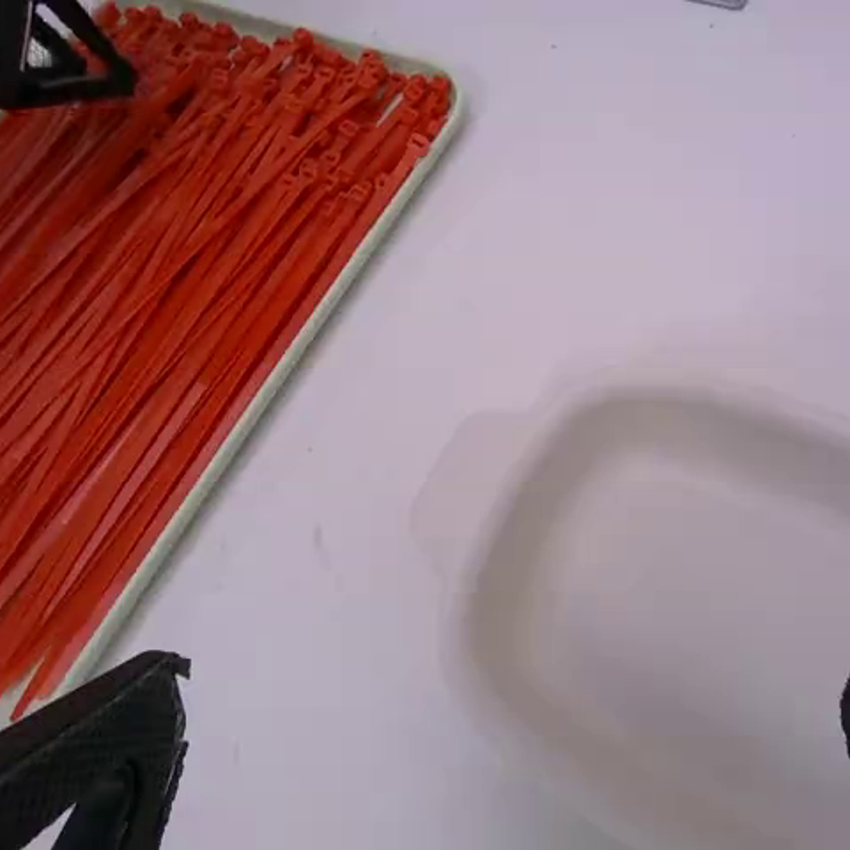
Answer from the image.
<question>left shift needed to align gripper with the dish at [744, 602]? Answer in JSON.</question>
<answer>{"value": false}</answer>
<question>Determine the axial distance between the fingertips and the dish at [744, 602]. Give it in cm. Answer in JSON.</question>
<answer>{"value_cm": 12.6}</answer>
